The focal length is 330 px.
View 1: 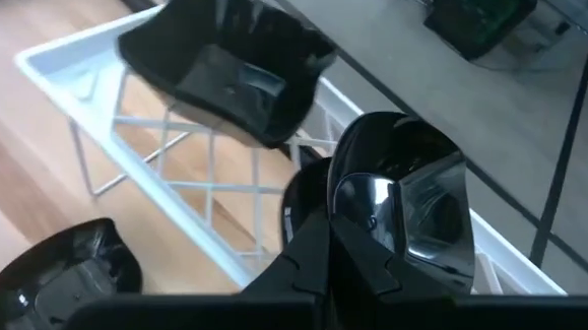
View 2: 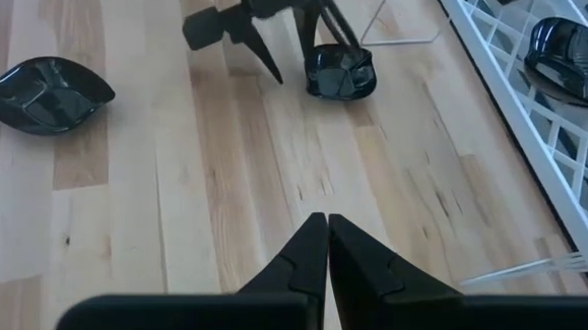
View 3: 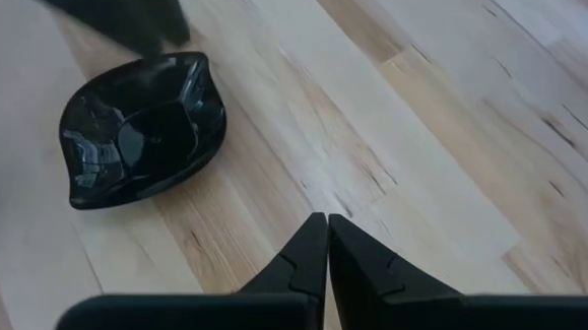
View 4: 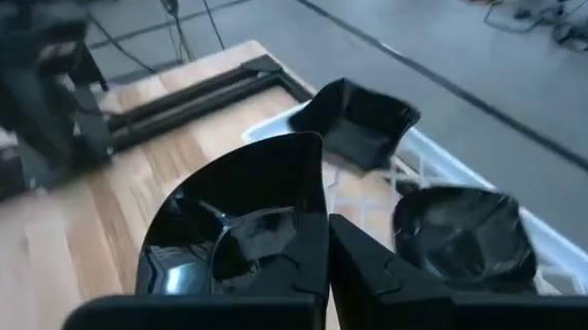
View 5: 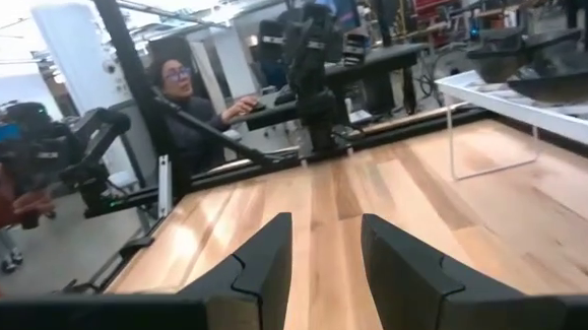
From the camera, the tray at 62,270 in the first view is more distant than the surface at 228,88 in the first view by 0.04m.
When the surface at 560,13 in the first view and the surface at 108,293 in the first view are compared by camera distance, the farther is the surface at 560,13 in the first view.
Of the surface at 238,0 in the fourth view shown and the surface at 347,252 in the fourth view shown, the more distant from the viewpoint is the surface at 238,0 in the fourth view shown.
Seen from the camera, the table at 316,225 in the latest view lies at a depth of 0.43m.
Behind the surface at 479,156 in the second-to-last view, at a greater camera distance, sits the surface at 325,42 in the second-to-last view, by 0.67m.
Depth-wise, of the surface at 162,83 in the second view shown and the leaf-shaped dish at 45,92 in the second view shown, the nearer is the leaf-shaped dish at 45,92 in the second view shown.
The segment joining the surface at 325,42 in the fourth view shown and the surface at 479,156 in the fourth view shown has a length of 1.18m.
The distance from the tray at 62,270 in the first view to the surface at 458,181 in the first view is 0.25m.
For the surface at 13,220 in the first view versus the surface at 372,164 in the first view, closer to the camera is the surface at 372,164 in the first view.
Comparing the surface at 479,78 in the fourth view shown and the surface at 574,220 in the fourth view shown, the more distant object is the surface at 479,78 in the fourth view shown.
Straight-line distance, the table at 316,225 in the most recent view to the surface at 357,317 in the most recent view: 0.15m.
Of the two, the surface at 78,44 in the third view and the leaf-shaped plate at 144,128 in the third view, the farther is the surface at 78,44 in the third view.
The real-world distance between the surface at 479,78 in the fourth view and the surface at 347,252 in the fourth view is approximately 2.11m.
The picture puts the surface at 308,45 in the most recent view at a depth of 0.58m.
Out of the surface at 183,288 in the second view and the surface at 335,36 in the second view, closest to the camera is the surface at 183,288 in the second view.
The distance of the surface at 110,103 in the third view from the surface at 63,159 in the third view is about 0.04m.
